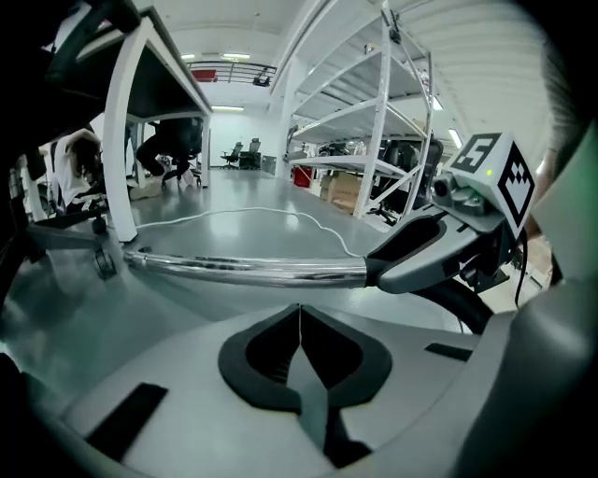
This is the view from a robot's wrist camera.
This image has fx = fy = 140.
Between the spot at (x=360, y=147) and the wand @ (x=243, y=269), which is further from where the shot was taken?

spot at (x=360, y=147)

From where this photo was taken, how far away is the spot at (x=329, y=211)? Report lengths in mm. Just the number.

904

quick check: the spot at (x=296, y=137) or the spot at (x=197, y=248) closer to cam?

spot at (x=197, y=248)

